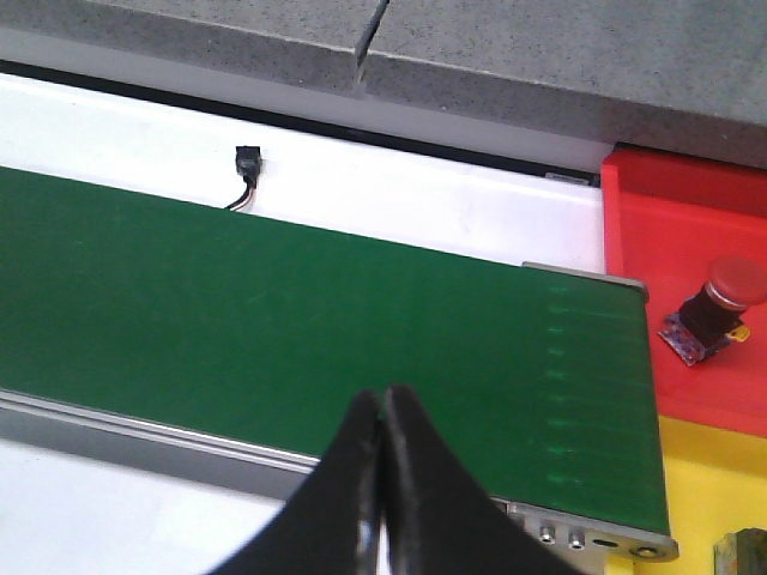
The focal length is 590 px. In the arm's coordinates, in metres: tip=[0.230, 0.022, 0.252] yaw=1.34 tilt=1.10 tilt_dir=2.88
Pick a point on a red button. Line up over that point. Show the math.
Red button: at (738, 278)
Where the gripper would land: below the image
Error right in the image: about 0.223 m
Error up in the image: about 0.188 m
Image right, in the arm's axes = (cos(yaw), sin(yaw)) = (cos(1.34), sin(1.34)) = (0.229, 0.973)
Image up, in the arm's axes = (-sin(yaw), cos(yaw)) = (-0.973, 0.229)
Move = error right * image right + error up * image up = 0.223 * (0.229, 0.973) + 0.188 * (-0.973, 0.229) = (-0.132, 0.260) m
Goal = tip + move = (0.230, 0.022) + (-0.132, 0.260) = (0.098, 0.282) m
Length of the move = sqrt((-0.132)^2 + 0.260^2) = 0.292 m
Lined up to begin with (within 0.02 m)? 0.292 >= 0.02, so no
